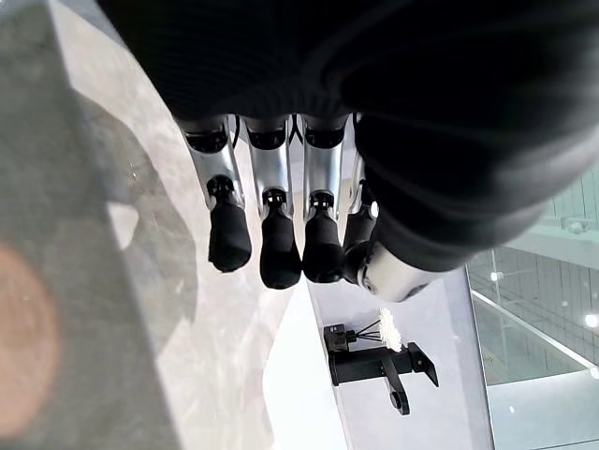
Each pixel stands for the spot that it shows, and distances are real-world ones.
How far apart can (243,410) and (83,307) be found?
0.126 m

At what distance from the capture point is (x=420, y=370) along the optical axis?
56.3 cm

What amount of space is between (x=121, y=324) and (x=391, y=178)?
12.3cm

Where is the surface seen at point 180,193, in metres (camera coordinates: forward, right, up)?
(0.175, -0.075, 0.028)

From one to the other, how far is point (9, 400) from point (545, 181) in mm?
185

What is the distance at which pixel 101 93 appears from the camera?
13.3cm

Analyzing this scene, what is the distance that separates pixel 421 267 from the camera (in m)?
0.083

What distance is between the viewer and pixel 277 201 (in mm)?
143

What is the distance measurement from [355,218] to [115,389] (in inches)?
4.98

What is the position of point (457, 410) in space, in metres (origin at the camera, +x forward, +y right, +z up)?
(0.680, 0.349, -0.390)

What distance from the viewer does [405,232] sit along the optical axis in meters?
0.071

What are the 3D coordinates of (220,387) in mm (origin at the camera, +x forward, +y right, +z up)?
(176, -51, -87)

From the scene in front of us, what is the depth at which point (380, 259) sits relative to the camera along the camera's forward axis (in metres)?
0.093

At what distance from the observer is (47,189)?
0.118 meters

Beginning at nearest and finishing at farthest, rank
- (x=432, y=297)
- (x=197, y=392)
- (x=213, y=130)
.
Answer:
(x=213, y=130), (x=197, y=392), (x=432, y=297)

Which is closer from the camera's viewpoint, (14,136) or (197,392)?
(14,136)

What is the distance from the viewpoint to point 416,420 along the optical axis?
69.0cm

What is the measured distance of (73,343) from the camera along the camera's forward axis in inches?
4.72

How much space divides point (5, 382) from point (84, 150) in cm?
9.7

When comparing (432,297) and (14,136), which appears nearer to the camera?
(14,136)

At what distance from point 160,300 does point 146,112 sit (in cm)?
10.2

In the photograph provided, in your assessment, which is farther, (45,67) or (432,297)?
(432,297)

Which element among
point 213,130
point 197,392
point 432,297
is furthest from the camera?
point 432,297
